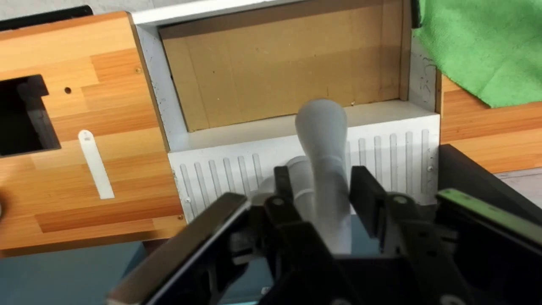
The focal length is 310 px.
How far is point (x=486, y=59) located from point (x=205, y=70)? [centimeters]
Looks like 33.6cm.
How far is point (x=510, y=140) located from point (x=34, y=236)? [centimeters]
Looks like 60.8cm.
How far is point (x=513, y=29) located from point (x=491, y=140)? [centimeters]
Looks like 12.3cm.
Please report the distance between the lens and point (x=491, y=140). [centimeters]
The camera is 36.6cm from point (x=491, y=140).
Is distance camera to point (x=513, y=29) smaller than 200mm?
no
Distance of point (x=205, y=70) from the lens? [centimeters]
Around 43.4cm.
